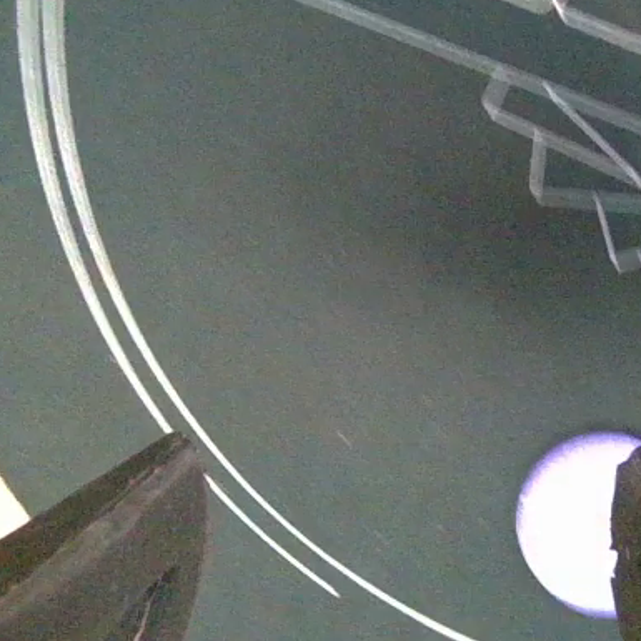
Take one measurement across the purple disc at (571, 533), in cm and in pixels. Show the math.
Real size: about 4.6 cm
Opposite edges: (559, 600), (590, 433)
Size in pixels = sqrt((590 - 559)^2 + (600 - 433)^2) = 170 px
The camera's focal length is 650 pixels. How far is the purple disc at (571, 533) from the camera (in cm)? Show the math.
Depth = focal length * real size / size in pixels = 650 * 4.6 / 170 = 17.6 cm
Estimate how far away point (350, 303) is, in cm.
17.7
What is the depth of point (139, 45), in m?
0.18
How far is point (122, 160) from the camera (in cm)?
17.7
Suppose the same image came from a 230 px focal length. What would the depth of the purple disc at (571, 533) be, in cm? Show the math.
Depth = focal length * real size / size in pixels = 230 * 4.6 / 170 = 6.2 cm
